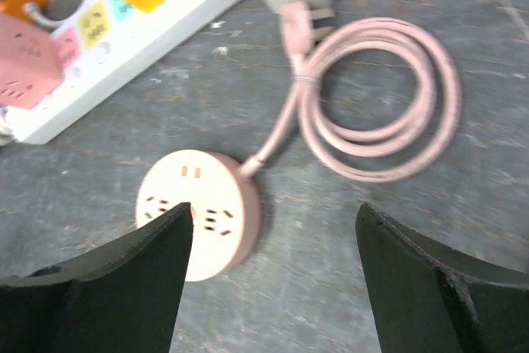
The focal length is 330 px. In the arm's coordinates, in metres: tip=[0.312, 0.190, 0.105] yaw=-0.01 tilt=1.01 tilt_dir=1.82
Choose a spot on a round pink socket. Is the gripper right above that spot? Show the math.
Round pink socket: at (200, 208)
Going straight down, the gripper lands at: (327, 203)
Error right in the picture ≈ -0.090 m
Error up in the picture ≈ -0.004 m
Picture right, in the arm's axes = (cos(yaw), sin(yaw)) = (cos(-0.01), sin(-0.01)) = (1.000, -0.010)
Picture up, in the arm's axes = (-sin(yaw), cos(yaw)) = (0.010, 1.000)
Move = error right × picture right + error up × picture up = -0.090 × (1.000, -0.010) + (-0.004) × (0.010, 1.000) = (-0.090, -0.003) m
Goal = tip + move = (0.312, 0.190) + (-0.090, -0.003) = (0.222, 0.187) m
Length of the move = √((-0.090)² + (-0.003)²) = 0.090 m
Lined up (within 0.02 m)? 0.090 ≥ 0.02, so no
